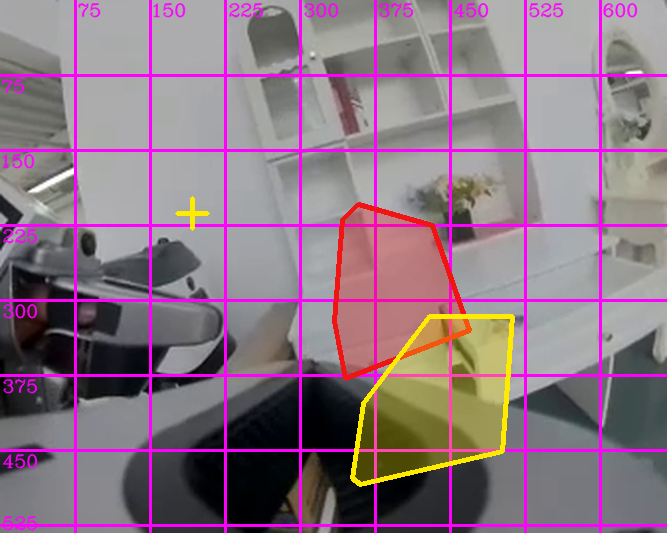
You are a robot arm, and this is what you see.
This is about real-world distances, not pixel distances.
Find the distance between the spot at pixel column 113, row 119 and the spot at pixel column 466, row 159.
~176 cm
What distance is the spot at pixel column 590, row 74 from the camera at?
~111 cm
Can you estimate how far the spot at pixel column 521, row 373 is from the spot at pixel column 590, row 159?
~140 cm
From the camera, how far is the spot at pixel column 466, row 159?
~123 cm
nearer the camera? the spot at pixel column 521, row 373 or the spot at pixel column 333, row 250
the spot at pixel column 521, row 373
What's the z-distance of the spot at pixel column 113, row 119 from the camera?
~121 cm
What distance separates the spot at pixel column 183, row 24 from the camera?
~109 cm
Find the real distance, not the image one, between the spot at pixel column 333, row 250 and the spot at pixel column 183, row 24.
~135 cm
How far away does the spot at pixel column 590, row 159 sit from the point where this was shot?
~122 cm
